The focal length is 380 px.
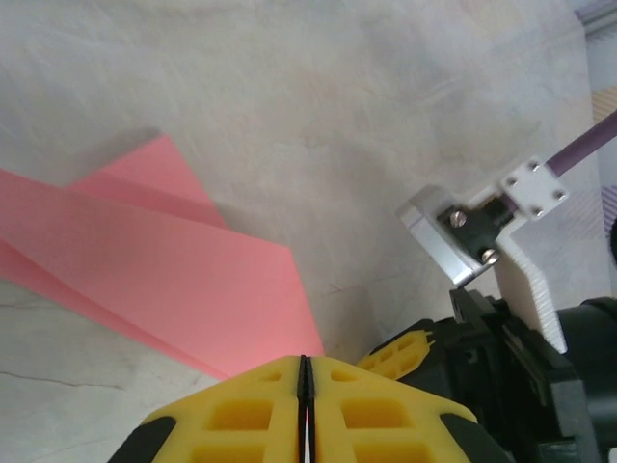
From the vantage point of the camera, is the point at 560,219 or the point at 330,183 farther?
the point at 560,219

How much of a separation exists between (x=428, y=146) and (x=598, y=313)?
160 millimetres

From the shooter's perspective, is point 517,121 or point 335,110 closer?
point 335,110

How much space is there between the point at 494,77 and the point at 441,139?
0.14 metres

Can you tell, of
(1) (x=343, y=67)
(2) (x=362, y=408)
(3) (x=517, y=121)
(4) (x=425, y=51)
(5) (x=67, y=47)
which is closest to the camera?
(2) (x=362, y=408)

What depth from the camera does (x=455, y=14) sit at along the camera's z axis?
33.5 cm

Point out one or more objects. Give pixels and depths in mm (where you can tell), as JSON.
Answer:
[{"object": "metal bracket", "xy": [440, 244], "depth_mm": 155}, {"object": "paper plane", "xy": [165, 261], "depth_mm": 150}, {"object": "purple cable", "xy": [588, 147]}]

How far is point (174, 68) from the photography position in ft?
0.53

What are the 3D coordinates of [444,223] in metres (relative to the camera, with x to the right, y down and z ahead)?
(0.058, -0.004, 0.154)

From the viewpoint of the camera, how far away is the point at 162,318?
146 millimetres

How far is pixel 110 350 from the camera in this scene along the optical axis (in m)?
0.13

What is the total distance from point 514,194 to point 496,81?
27.9cm

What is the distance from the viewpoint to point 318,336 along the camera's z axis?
0.20m

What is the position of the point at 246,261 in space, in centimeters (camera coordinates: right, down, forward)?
(-2.6, 1.3, 17.3)

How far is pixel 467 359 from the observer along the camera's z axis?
0.16 m

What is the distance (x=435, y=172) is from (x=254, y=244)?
6.70 inches

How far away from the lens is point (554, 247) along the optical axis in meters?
0.43

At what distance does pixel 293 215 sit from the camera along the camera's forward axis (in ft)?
0.63
